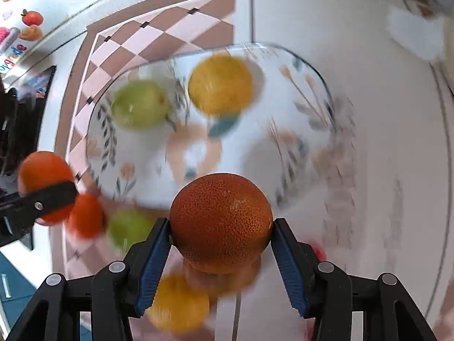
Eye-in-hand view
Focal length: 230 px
Is a leftward move in the image the correct choice for getting from the yellow citrus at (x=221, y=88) to the green apple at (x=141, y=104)?
Yes

Tracing a straight line with your finger from the green apple toward the yellow citrus, do you move left or right?
Right

